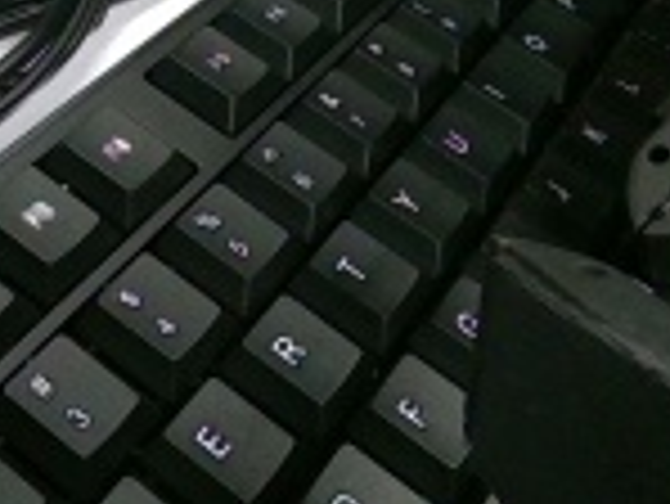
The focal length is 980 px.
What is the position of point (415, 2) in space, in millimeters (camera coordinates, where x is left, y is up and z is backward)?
(-15, 49, -199)

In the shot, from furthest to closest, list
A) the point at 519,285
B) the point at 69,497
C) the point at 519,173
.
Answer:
the point at 519,173
the point at 69,497
the point at 519,285

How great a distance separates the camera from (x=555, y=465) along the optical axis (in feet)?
0.297

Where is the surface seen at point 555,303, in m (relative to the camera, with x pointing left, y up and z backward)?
(-0.018, -0.004, -0.088)

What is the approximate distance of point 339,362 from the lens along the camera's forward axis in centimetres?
14.3

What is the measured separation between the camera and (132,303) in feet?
0.441

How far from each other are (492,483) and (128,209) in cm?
7.0

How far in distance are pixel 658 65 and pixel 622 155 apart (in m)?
0.032

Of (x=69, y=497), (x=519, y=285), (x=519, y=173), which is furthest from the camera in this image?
(x=519, y=173)

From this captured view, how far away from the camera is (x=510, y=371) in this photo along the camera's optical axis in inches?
3.78

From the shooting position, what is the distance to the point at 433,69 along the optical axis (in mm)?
189

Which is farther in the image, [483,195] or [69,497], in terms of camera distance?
[483,195]

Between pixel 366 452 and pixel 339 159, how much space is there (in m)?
0.053

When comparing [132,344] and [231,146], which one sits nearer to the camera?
[132,344]

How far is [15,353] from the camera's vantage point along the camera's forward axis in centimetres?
12.7

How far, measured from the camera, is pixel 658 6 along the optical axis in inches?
9.00

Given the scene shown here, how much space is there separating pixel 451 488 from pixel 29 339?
0.061 meters

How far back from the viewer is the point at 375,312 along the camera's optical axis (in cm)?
15.0

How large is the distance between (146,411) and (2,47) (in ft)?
0.303

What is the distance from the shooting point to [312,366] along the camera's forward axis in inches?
5.52

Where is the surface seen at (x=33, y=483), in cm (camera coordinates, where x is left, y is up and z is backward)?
(3.7, -2.9, -11.6)

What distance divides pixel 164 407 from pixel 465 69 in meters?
0.099
